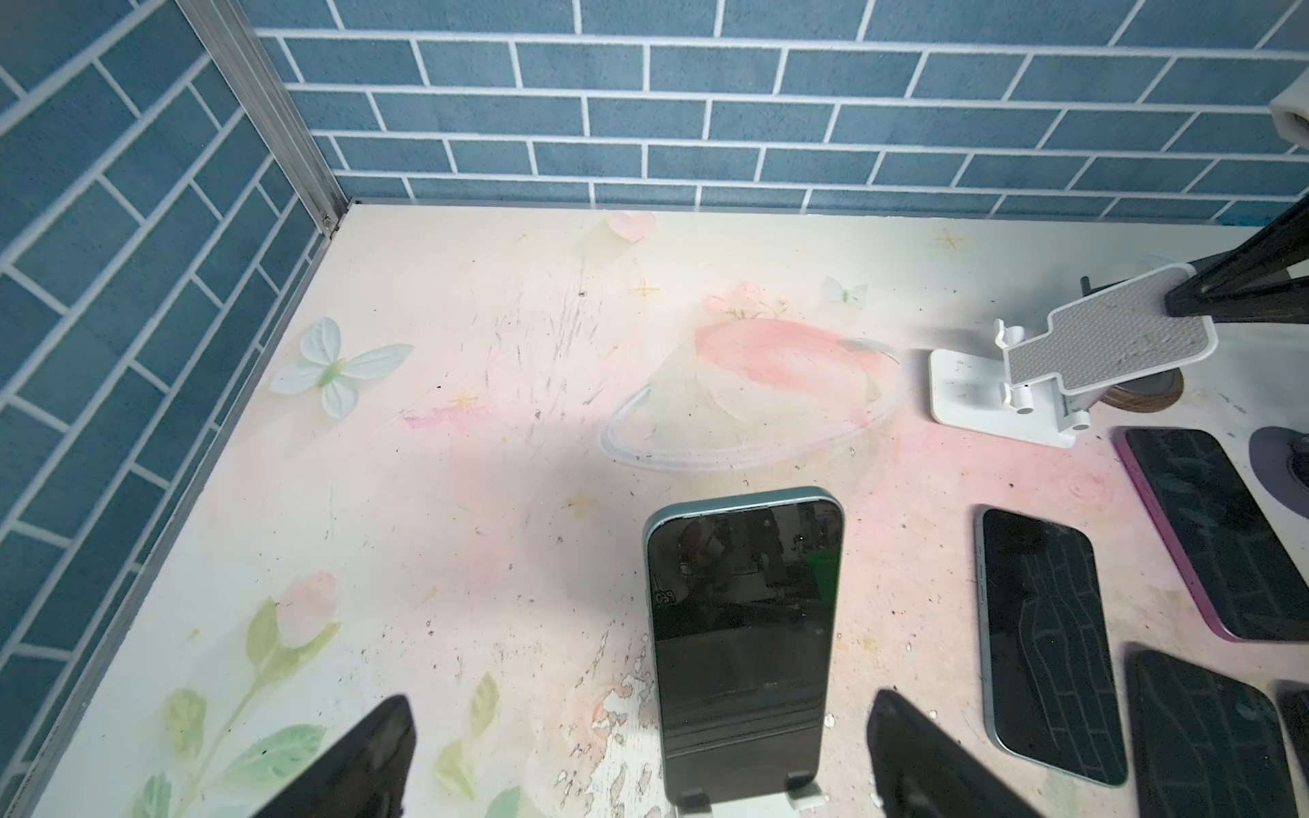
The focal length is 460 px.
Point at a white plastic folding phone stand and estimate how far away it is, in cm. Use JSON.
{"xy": [1111, 339], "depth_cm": 29.7}
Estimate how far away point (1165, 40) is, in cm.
40.5
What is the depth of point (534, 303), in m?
0.45
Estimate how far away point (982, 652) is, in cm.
29.1
